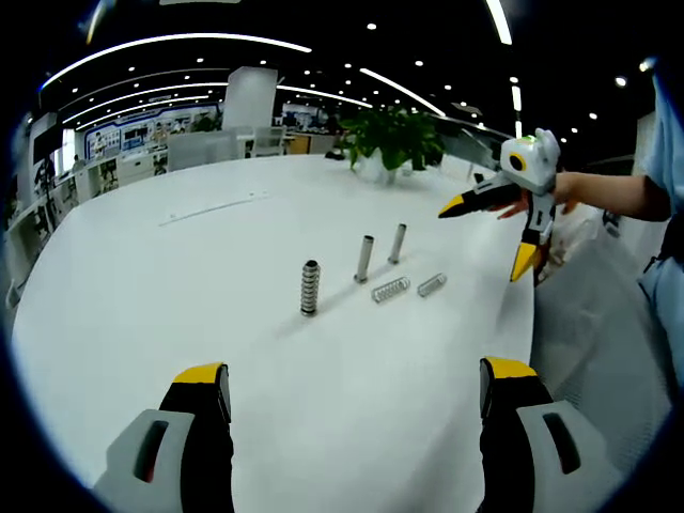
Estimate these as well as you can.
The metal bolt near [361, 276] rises 5.8 centimetres from the table.
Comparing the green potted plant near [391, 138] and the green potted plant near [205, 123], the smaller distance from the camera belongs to the green potted plant near [391, 138].
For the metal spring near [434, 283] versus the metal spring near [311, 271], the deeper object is the metal spring near [434, 283].
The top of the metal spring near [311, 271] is 5.8 centimetres above the table.
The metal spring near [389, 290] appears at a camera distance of 26.7 centimetres.
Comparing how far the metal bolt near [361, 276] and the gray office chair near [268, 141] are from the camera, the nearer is the metal bolt.
